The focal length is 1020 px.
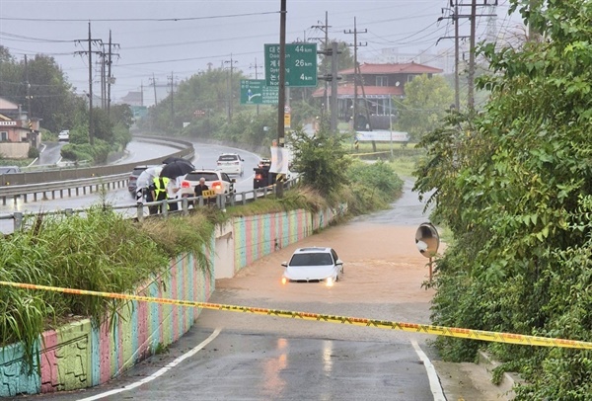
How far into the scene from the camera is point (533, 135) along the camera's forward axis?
12.3m

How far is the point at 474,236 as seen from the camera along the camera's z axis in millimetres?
20750

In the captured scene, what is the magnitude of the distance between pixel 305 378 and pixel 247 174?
5822 centimetres

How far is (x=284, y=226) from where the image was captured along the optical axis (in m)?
43.5

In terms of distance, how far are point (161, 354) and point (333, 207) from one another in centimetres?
3616

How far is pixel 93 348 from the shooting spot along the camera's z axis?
14156mm

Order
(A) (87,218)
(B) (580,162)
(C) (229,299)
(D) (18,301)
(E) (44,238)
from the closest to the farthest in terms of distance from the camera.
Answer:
(B) (580,162) < (D) (18,301) < (E) (44,238) < (A) (87,218) < (C) (229,299)

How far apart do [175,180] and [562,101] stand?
24.6 meters

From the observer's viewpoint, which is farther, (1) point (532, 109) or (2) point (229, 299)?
(2) point (229, 299)

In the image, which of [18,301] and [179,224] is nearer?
[18,301]

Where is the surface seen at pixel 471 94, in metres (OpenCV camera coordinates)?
(6.62, -4.01, 38.69)

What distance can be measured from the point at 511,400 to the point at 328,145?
39669 millimetres

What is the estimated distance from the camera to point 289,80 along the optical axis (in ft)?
176

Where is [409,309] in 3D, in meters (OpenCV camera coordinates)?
(3.23, 3.09, 29.00)

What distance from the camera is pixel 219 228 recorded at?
3178 centimetres

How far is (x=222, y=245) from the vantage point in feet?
110

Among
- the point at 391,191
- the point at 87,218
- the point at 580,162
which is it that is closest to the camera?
the point at 580,162

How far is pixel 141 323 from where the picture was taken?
55.5ft

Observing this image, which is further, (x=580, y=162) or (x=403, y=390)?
(x=403, y=390)

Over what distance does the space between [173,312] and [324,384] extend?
23.0 ft

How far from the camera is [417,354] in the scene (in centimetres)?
1889

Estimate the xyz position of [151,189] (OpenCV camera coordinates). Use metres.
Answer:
(-4.11, -0.32, 29.08)

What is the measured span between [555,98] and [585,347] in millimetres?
3917
